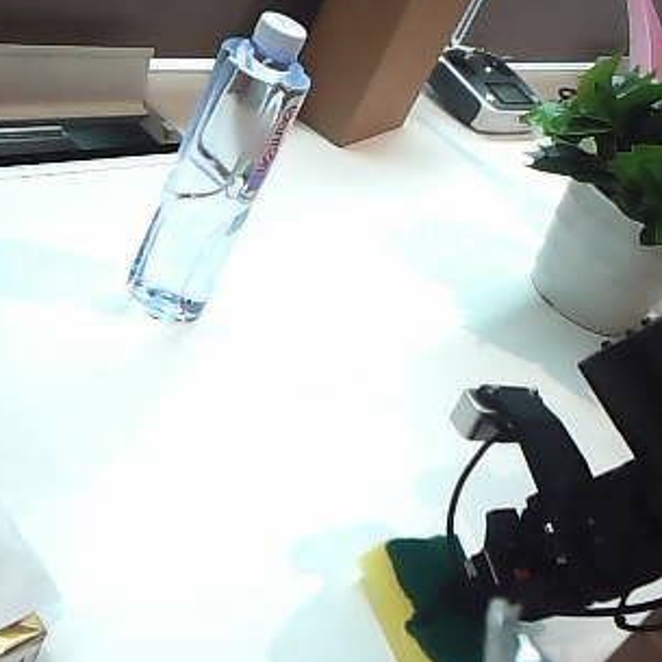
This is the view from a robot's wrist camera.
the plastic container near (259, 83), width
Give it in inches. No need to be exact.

2 inches

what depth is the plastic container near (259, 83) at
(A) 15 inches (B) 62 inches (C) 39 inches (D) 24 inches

D

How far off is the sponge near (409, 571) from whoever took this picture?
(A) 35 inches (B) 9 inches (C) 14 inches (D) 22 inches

D

